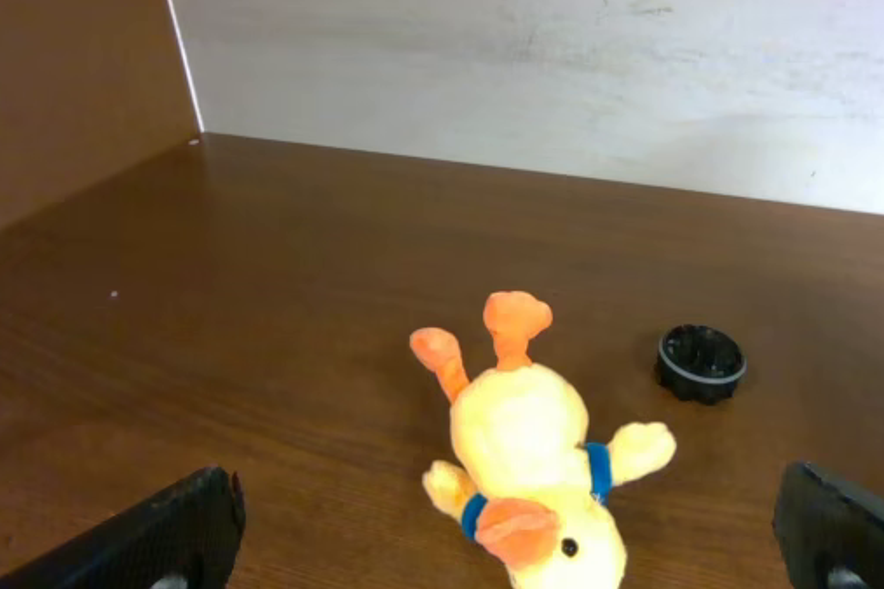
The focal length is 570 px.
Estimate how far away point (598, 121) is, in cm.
58.2
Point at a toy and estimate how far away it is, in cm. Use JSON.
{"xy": [523, 499], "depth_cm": 23.2}
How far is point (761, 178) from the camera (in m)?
0.575
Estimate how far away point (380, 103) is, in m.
0.628
